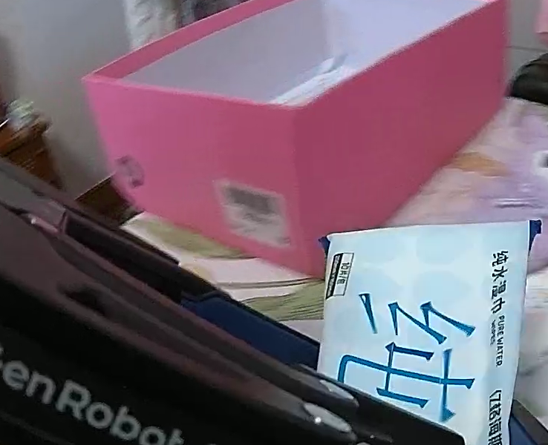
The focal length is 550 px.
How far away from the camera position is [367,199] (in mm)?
325

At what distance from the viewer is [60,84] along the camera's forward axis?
5.075 feet

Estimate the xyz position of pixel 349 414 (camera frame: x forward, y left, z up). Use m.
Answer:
(0.095, -0.013, -0.035)

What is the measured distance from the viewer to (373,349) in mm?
147

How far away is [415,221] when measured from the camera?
348 millimetres

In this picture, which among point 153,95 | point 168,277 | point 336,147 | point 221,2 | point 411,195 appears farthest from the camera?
point 221,2

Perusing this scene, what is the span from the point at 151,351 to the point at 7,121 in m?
1.343

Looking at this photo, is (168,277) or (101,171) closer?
(168,277)

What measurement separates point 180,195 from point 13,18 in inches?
53.04

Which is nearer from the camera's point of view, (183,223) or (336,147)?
(336,147)

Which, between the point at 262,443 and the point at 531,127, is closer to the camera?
the point at 262,443

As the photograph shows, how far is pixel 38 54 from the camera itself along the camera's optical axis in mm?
1466

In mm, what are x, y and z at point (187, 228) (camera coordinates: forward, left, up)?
(382, 60, -4)

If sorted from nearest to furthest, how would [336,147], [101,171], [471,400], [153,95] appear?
1. [471,400]
2. [336,147]
3. [153,95]
4. [101,171]

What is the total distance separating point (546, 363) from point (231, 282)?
0.609 feet

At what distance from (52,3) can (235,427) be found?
1.658 meters

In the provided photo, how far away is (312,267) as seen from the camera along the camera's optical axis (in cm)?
31.1

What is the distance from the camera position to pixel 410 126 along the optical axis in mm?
340

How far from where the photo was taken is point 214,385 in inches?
2.82

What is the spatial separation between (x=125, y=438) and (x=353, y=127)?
24.6cm

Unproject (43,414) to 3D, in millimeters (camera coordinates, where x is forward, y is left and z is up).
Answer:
(64, 31, -23)

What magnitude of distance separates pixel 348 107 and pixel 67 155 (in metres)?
1.522

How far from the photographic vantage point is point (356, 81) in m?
0.281
